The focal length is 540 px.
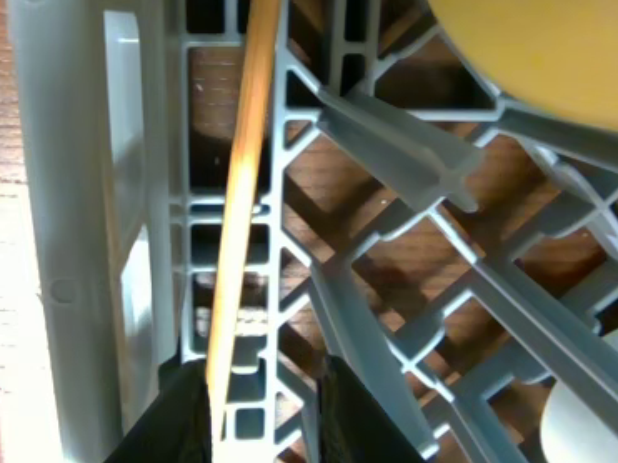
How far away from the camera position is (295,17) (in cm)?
15.1

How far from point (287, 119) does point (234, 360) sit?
8.4 cm

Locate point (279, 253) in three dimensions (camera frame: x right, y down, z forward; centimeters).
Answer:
(-0.9, 0.7, 16.4)

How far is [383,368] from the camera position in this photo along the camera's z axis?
12.1 cm

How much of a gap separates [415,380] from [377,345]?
3.57 inches

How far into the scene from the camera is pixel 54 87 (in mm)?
63

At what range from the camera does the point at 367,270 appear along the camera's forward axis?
193 mm

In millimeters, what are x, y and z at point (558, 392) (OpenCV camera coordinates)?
(80, 52, 186)

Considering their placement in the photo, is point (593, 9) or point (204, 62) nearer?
point (593, 9)

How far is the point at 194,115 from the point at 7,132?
0.057 metres

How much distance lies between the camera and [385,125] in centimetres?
11.0

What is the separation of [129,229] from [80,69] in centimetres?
3.5

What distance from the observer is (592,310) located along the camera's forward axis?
0.193 m

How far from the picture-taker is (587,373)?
5.18 inches

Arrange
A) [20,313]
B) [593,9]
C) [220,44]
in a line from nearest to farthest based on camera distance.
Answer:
1. [593,9]
2. [220,44]
3. [20,313]

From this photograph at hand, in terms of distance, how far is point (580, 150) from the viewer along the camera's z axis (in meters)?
0.131

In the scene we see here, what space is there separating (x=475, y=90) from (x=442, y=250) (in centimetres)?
5.6

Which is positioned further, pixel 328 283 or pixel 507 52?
pixel 328 283

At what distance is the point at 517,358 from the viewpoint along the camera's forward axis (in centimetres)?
19.9

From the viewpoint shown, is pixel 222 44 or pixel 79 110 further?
pixel 222 44

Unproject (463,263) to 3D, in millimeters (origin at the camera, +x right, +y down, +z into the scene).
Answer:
(54, 11, 198)

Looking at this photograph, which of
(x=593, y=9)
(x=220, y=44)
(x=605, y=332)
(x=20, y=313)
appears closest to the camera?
(x=593, y=9)

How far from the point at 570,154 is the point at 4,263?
0.553ft
